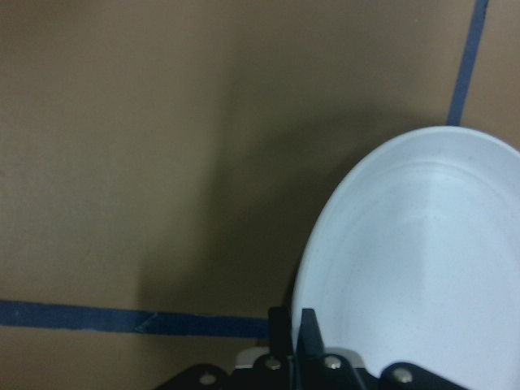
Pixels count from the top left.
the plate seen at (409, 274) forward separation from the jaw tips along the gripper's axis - 5.3cm
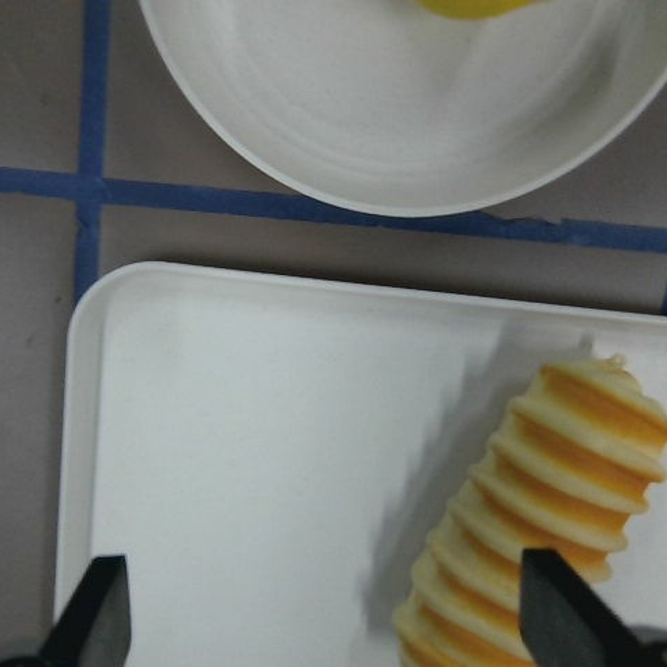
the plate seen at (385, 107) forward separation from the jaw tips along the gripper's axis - 10.0cm
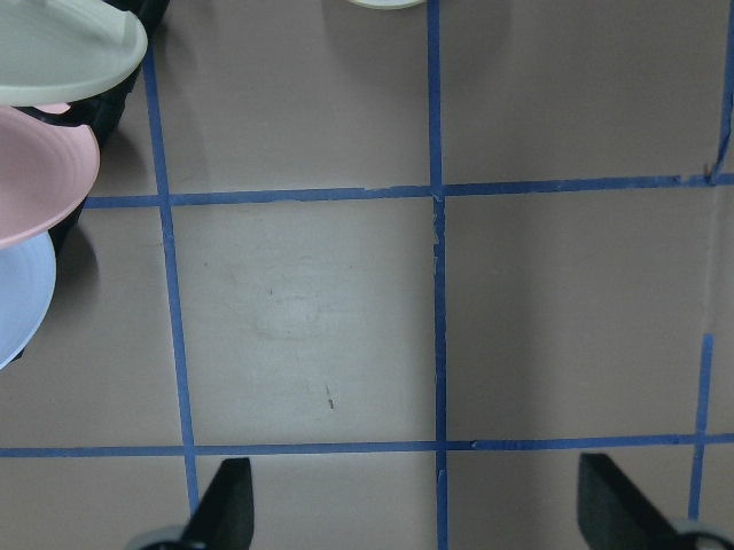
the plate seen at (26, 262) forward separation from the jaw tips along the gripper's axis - 29.6cm
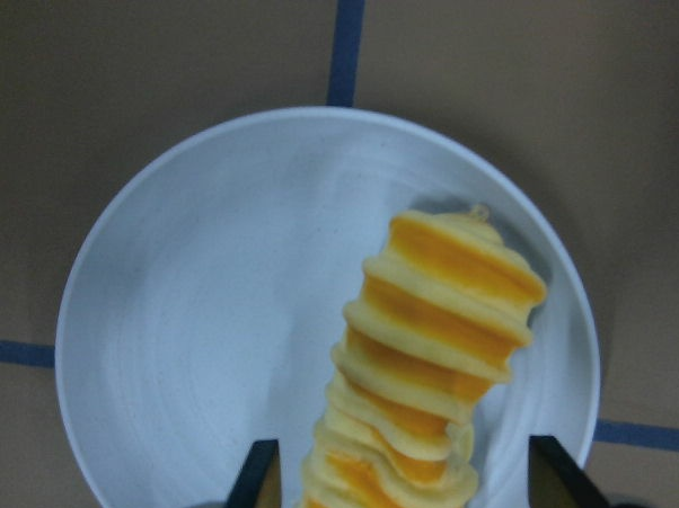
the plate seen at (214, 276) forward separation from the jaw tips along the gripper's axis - 8.2cm
